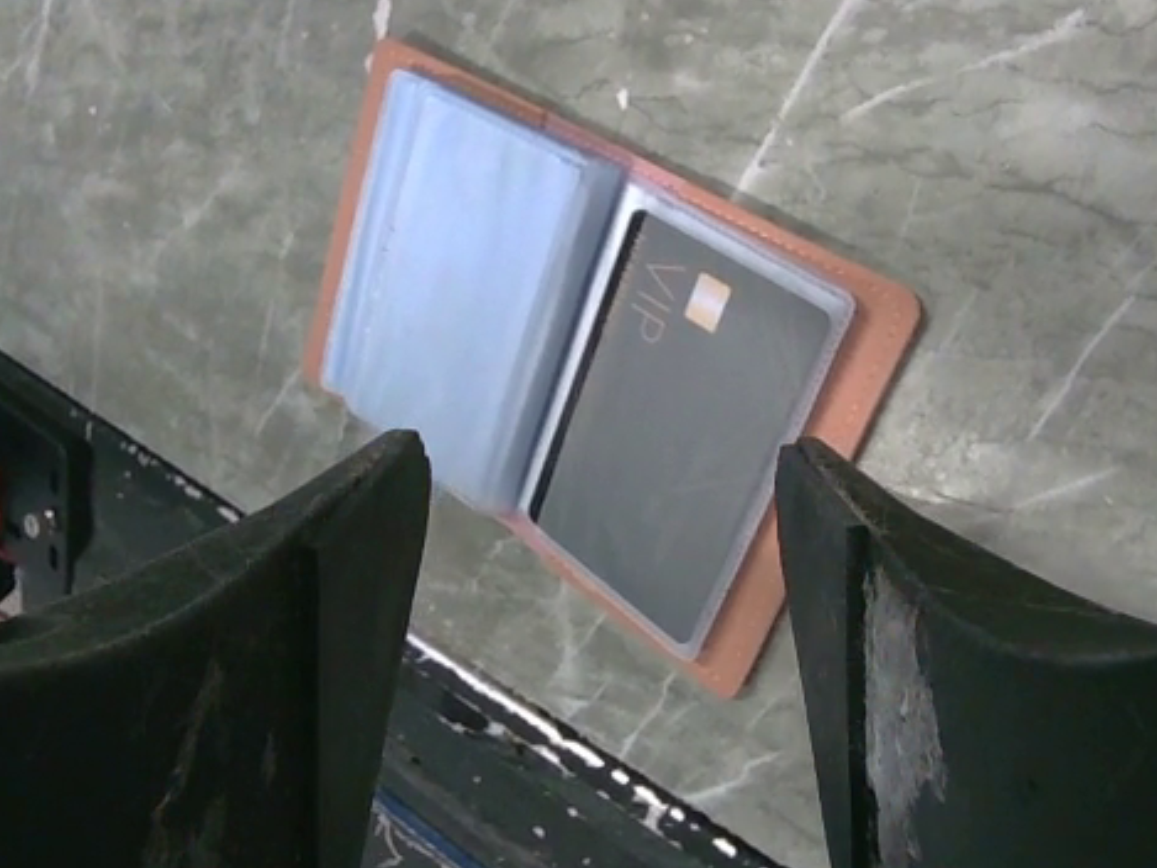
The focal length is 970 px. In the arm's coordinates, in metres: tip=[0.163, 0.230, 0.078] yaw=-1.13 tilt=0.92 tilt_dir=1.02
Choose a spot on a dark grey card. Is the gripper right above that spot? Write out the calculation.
Dark grey card: at (709, 353)
Going straight down, the gripper lands at: (797, 382)
Error right in the image ~ -0.021 m
Error up in the image ~ 0.003 m
Image right, in the arm's axes = (cos(yaw), sin(yaw)) = (cos(-1.13), sin(-1.13)) = (0.427, -0.904)
Image up, in the arm's axes = (-sin(yaw), cos(yaw)) = (0.904, 0.427)
Move = error right * image right + error up * image up = -0.021 * (0.427, -0.904) + 0.003 * (0.904, 0.427) = (-0.006, 0.020) m
Target = tip + move = (0.163, 0.230) + (-0.006, 0.020) = (0.157, 0.250) m
Distance to move = sqrt((-0.006)**2 + 0.020**2) = 0.021 m
Lined up (within 0.02 m)? 0.021 >= 0.02, so no
